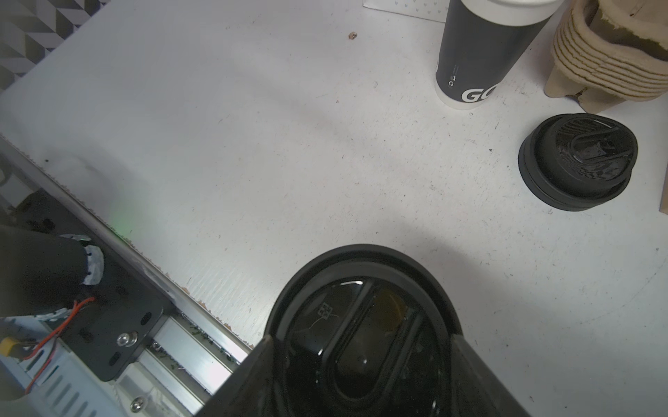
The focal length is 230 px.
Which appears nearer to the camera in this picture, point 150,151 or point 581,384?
point 581,384

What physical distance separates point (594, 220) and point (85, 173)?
0.521 m

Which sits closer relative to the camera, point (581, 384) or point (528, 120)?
point (581, 384)

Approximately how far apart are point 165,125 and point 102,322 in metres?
0.197

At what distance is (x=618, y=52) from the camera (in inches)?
7.38

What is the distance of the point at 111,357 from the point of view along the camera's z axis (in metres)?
0.193

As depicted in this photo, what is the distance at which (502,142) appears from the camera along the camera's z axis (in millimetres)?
239

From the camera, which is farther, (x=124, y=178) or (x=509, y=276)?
(x=124, y=178)

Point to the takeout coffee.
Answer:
(360,310)

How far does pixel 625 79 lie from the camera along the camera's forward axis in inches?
7.88

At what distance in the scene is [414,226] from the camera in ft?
0.723

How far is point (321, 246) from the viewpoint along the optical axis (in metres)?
0.220

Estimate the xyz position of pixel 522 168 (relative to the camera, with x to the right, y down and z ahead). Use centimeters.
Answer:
(16.3, -4.4, 22.7)

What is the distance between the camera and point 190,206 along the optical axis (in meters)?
0.241

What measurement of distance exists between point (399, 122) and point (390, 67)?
7.1 centimetres

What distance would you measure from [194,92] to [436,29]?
299mm

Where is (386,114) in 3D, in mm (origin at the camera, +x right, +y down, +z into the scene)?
(36, -104, 255)

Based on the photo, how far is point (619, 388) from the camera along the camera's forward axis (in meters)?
0.178
